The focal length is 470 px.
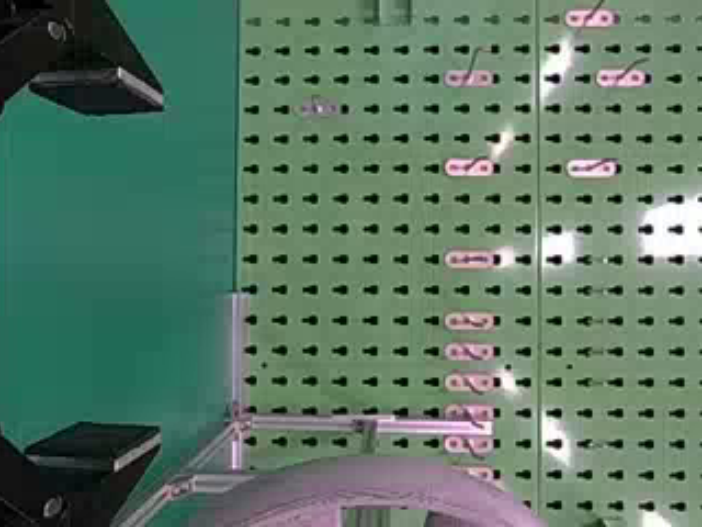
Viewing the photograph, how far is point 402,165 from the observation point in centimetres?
78.0

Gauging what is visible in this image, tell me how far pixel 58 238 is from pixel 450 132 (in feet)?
1.912

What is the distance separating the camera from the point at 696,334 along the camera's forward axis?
2.399 feet

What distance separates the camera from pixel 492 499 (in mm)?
225

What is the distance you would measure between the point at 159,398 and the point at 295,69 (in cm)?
55.0

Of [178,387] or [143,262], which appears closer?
[143,262]

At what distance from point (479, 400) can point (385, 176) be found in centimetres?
39.7

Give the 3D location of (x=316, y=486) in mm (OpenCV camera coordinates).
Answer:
(-16, 105, 222)

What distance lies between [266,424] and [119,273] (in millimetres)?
391

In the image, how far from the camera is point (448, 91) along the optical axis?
0.772 meters

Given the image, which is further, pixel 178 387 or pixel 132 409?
pixel 178 387

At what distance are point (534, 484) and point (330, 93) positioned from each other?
72.2 centimetres

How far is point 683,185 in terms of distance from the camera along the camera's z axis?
738mm

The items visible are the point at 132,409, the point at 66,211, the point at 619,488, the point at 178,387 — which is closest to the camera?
the point at 66,211

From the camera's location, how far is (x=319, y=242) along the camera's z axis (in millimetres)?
785

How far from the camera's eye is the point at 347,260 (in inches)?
31.06

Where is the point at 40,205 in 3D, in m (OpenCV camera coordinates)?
(-0.239, -0.045, 0.380)

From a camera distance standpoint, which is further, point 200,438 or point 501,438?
point 501,438

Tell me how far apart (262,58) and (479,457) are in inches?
29.50

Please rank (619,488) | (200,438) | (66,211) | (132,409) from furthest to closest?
(619,488) > (200,438) > (132,409) > (66,211)

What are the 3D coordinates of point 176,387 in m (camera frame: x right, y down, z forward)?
(-0.211, 0.151, 0.587)

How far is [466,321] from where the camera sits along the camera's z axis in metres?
0.761

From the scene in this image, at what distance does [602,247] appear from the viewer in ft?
2.450
